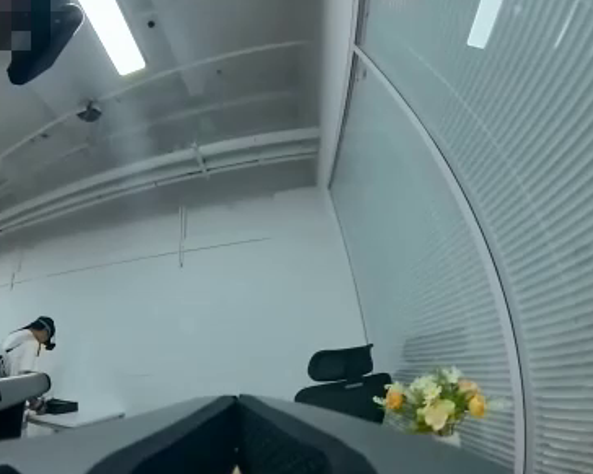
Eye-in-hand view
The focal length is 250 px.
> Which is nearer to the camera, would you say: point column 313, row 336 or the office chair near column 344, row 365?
the office chair near column 344, row 365
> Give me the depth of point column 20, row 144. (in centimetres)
129 centimetres
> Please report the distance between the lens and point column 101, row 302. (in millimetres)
1762 millimetres
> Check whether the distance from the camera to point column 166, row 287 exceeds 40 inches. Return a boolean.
true
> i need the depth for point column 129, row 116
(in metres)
2.25 metres
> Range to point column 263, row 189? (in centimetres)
240 centimetres
